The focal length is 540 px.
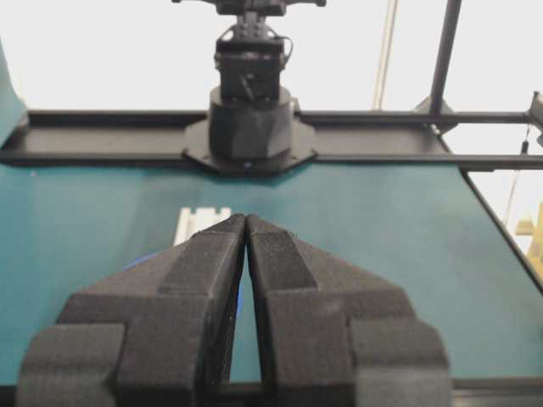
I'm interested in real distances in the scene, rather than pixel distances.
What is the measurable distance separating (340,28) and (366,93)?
182 mm

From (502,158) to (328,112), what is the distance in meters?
0.303

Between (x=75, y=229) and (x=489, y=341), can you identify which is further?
(x=75, y=229)

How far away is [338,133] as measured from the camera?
93.3cm

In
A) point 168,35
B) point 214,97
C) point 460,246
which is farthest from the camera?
point 168,35

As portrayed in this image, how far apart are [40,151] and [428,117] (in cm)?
67.2

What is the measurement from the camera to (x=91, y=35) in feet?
4.140

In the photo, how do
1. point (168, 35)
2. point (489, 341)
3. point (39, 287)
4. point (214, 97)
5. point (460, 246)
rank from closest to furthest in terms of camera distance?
point (489, 341), point (39, 287), point (460, 246), point (214, 97), point (168, 35)

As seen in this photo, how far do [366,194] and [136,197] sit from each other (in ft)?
1.047

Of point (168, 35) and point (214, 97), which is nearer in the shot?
point (214, 97)

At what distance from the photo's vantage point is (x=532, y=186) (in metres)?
1.330

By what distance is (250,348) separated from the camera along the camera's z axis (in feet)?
1.677

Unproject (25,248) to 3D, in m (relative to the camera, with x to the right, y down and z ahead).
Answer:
(-0.278, 0.057, 0.636)

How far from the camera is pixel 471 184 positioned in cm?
78.3

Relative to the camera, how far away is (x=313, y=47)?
4.242ft

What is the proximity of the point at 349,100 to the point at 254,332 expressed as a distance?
0.951 m

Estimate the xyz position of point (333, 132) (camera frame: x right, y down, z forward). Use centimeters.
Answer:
(12.5, -11.6, 93.6)

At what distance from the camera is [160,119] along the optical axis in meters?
0.953

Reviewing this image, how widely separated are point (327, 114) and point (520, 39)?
0.652m

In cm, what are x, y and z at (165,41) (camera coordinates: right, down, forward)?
(-22.8, -37.6, 127.6)

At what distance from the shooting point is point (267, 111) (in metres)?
0.767

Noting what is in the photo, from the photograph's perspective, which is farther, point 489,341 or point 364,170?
point 364,170

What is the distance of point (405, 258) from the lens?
2.088 ft
